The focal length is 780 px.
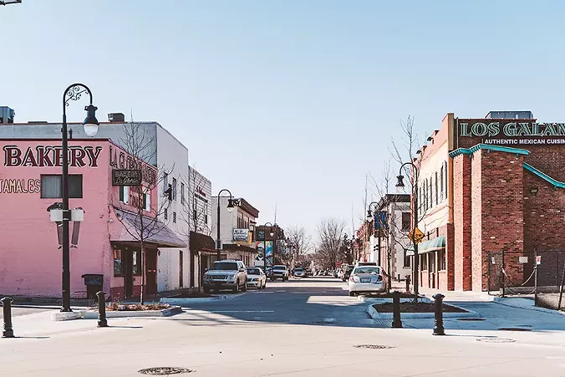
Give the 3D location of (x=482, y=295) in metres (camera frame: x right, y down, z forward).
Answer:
(8.90, 4.76, 34.78)

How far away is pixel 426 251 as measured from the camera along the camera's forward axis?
49808mm

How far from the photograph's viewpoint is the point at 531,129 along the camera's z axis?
1777 inches

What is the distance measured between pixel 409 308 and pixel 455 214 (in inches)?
727

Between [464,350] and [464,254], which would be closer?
[464,350]

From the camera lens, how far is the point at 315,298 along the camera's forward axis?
36593 mm

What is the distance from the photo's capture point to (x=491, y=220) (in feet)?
121

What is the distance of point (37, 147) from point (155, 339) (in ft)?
59.5

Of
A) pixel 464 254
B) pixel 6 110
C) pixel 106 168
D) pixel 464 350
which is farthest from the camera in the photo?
pixel 6 110

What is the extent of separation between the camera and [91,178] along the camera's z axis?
3296cm

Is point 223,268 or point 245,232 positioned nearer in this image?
point 223,268

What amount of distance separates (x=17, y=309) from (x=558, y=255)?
78.0 feet

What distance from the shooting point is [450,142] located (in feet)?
146

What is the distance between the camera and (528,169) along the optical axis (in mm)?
38224

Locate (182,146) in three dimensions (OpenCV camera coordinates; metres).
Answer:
(-6.55, -2.74, 51.18)

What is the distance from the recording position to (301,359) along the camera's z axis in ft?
45.7

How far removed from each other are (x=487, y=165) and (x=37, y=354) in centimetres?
2698

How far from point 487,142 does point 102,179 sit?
23.0 meters

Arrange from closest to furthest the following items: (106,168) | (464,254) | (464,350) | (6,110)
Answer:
(464,350) → (106,168) → (464,254) → (6,110)

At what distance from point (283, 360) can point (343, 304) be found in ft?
59.2

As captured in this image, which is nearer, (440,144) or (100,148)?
(100,148)

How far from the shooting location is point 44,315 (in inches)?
985

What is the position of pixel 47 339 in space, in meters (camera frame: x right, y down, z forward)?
(-5.37, 3.45, 17.85)
